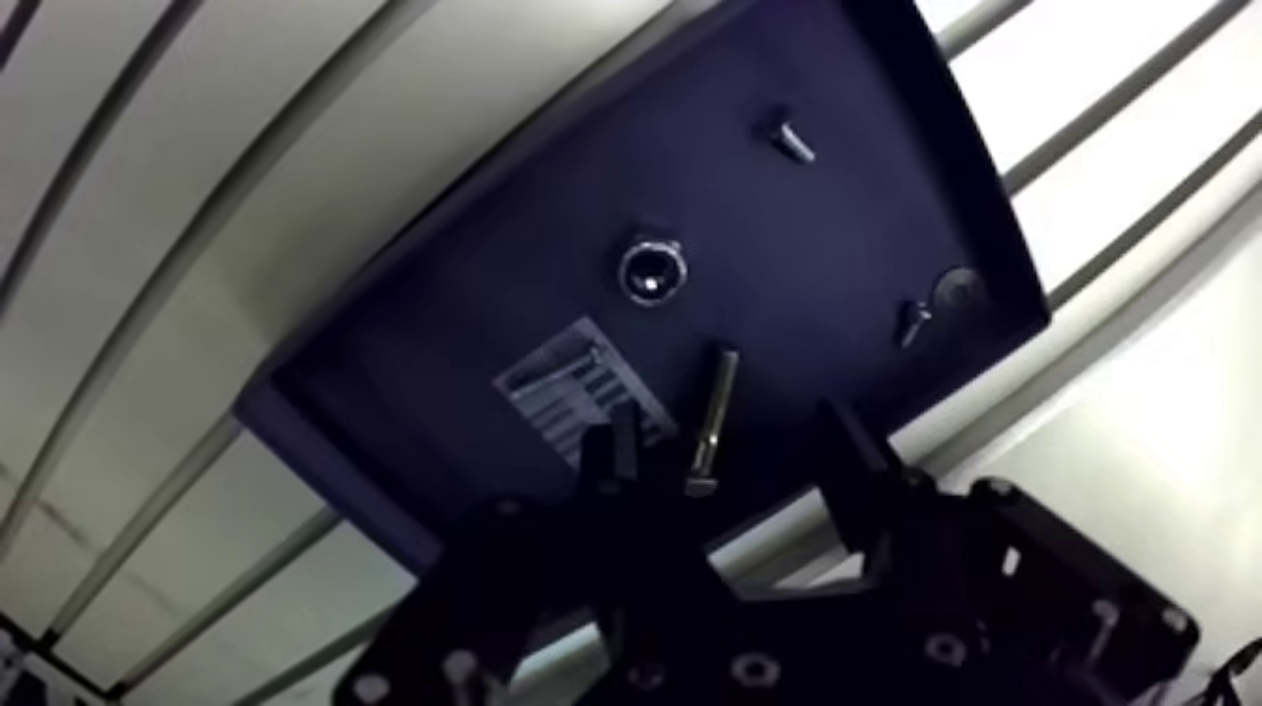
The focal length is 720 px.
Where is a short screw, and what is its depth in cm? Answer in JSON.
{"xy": [789, 141], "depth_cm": 17.7}
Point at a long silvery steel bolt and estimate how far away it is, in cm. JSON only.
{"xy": [710, 419], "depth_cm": 21.3}
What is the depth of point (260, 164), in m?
0.189
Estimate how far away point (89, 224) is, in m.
0.188
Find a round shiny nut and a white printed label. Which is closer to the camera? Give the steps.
Round shiny nut: at (650, 271), depth ~ 19.3 cm
White printed label: at (583, 383), depth ~ 21.6 cm
Compare the depths: 19.3 < 21.6
Closer: round shiny nut
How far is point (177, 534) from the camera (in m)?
0.251
